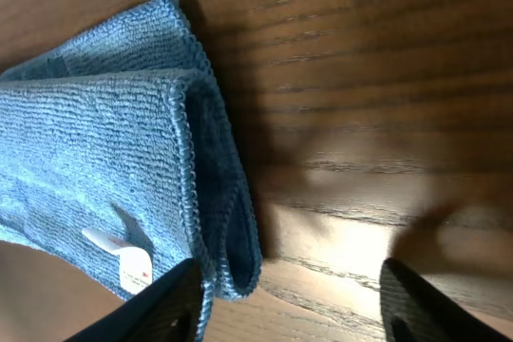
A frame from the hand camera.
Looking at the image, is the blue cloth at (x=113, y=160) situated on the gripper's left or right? left
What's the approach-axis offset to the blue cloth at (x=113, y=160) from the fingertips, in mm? approx. 23 millimetres
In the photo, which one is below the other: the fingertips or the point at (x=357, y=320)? the point at (x=357, y=320)
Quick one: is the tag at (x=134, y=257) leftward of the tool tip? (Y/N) Y
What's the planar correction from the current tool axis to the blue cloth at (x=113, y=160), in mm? left by 58 millimetres / up by 31 millimetres
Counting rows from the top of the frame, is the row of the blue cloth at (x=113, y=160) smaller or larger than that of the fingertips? smaller
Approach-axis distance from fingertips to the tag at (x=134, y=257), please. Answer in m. approx. 0.025 metres
